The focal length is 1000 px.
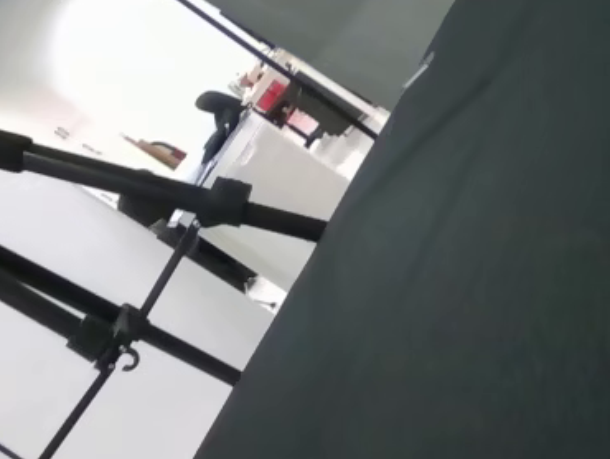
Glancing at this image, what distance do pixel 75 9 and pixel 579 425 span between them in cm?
768.1

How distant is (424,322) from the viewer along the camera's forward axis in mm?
406

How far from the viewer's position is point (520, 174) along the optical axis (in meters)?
0.41

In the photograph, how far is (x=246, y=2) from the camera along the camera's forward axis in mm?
1830

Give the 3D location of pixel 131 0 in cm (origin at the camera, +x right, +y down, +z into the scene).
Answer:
(-127.8, -169.4, 754.7)

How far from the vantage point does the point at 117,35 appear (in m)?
7.57

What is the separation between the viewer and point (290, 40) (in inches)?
73.74

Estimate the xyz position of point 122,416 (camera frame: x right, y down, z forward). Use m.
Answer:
(-0.373, 0.386, 2.147)

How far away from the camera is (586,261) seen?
302mm

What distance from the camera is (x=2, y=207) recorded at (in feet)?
7.73

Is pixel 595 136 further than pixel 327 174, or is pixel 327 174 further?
pixel 327 174

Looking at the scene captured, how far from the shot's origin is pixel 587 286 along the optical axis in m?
0.29

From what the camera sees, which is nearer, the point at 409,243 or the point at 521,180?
the point at 521,180

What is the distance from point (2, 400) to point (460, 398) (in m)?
1.81

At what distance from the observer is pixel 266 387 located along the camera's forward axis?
59.6 cm

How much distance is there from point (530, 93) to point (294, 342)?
0.22 meters

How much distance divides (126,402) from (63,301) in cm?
118.9

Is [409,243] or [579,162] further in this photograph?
[409,243]

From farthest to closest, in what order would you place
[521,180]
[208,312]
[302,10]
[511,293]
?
[208,312] → [302,10] → [521,180] → [511,293]

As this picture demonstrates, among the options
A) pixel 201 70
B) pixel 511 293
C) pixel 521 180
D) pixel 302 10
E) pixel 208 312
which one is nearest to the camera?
pixel 511 293

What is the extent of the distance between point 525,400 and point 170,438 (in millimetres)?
1953

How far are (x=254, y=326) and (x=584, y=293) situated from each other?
2307 mm

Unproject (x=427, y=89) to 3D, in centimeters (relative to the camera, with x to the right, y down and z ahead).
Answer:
(9.0, -10.3, 73.6)
